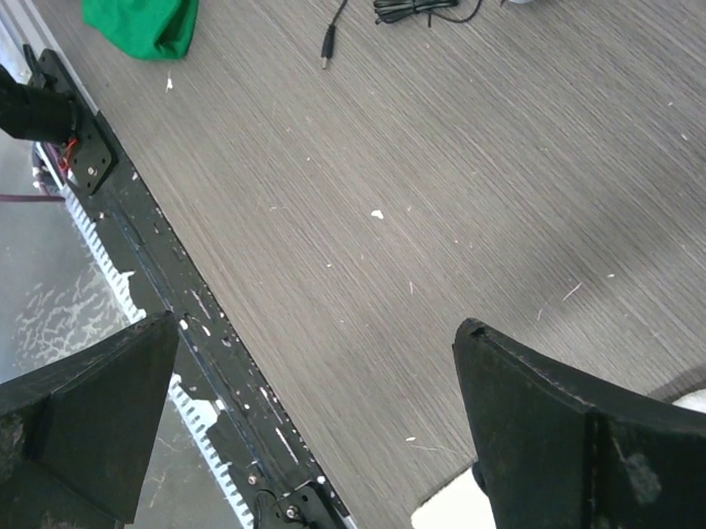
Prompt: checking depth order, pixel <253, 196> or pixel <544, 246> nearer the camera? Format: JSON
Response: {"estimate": "pixel <544, 246>"}

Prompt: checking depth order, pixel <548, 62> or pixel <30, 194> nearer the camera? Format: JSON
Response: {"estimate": "pixel <548, 62>"}

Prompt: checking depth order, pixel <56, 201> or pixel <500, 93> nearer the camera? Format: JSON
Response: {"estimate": "pixel <500, 93>"}

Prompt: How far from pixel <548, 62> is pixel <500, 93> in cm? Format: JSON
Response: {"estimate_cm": 3.5}

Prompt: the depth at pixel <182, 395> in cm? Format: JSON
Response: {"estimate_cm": 51.0}

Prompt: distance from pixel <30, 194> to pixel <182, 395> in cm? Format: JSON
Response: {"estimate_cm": 37.1}

